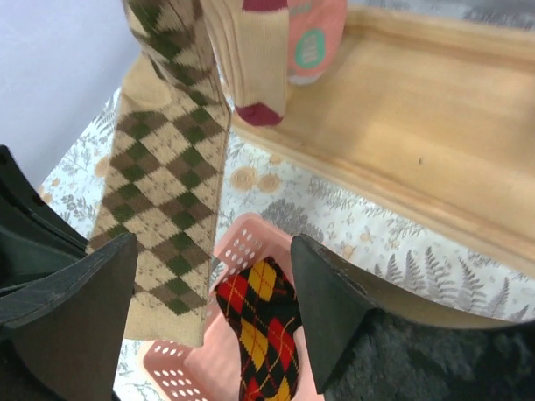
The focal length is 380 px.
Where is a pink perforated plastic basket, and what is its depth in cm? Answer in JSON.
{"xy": [194, 374], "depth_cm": 45.7}
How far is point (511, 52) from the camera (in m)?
0.428
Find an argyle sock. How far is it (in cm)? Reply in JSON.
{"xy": [166, 160], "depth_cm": 23.7}
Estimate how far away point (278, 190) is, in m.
0.517
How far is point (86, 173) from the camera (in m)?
0.701
